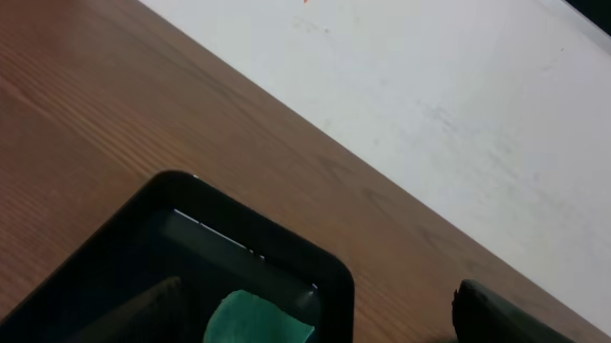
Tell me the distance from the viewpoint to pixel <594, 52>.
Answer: 473 millimetres.
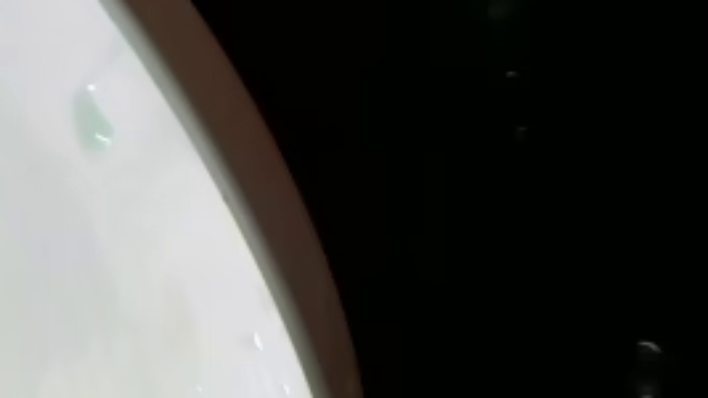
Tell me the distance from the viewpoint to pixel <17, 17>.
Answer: 107 millimetres.
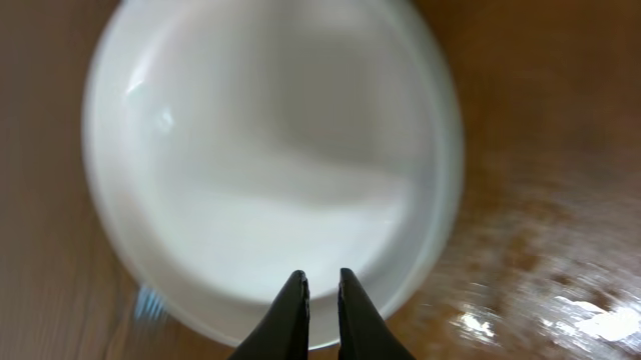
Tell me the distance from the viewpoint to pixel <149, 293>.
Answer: 235 millimetres.
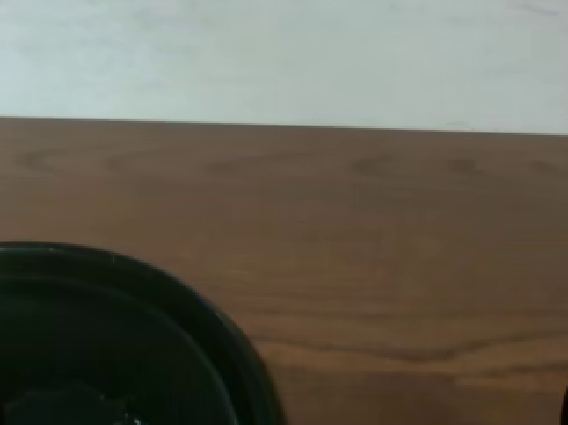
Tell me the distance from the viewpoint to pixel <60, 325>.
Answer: 354 millimetres.
